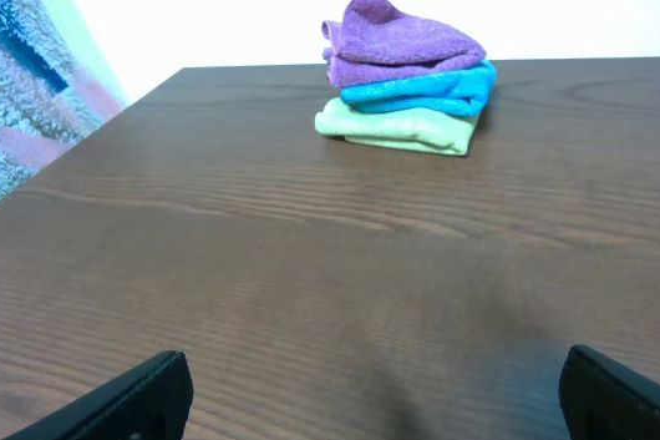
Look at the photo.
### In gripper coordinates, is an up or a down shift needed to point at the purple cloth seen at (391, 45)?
up

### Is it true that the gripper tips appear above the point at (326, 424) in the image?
yes

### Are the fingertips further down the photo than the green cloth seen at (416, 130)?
yes

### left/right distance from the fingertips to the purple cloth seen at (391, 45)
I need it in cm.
right: 2.2 cm

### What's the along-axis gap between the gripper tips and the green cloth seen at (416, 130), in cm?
32.1 cm

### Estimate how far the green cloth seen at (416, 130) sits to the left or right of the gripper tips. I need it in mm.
right: 47 mm

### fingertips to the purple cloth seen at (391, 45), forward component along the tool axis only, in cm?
34.4 cm

